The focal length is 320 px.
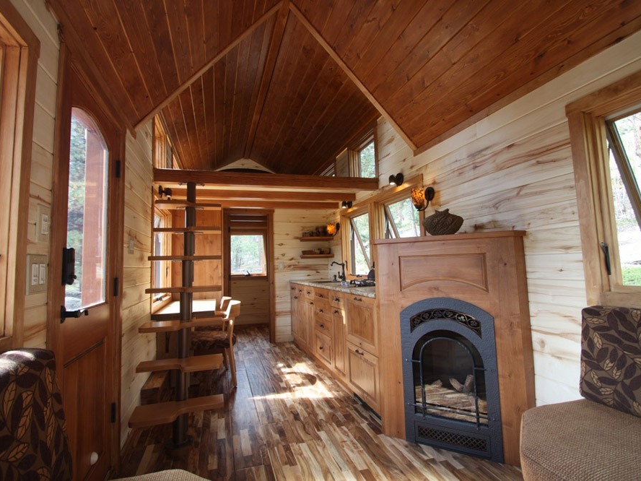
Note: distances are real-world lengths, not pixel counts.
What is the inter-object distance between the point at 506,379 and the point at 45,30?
2.79 metres

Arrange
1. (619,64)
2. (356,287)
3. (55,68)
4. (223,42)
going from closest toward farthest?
(55,68), (619,64), (223,42), (356,287)

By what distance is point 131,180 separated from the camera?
7.54ft

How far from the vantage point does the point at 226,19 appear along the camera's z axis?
2.12 metres

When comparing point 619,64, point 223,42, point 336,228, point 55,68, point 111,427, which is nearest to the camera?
point 55,68

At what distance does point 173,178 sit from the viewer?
3210 millimetres

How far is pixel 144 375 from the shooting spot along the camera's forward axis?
2853mm

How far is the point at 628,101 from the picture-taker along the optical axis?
152cm

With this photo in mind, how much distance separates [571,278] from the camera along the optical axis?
175cm

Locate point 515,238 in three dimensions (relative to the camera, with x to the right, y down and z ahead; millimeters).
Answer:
(1181, -10, 1967)

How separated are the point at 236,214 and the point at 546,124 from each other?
4446 mm

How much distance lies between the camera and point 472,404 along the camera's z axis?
2090mm

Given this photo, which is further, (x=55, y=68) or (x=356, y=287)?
(x=356, y=287)

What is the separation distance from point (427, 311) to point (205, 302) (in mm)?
3543

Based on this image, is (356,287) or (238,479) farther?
(356,287)

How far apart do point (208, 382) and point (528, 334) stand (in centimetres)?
306

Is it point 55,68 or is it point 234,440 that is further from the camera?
point 234,440

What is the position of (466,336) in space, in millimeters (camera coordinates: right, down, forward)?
(944, 626, 2094)

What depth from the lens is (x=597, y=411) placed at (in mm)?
1374

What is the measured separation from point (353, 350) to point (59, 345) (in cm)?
225

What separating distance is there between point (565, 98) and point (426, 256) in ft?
3.78

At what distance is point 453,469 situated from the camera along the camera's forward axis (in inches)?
75.9

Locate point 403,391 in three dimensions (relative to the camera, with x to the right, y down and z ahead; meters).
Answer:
(0.59, 1.07, 2.28)
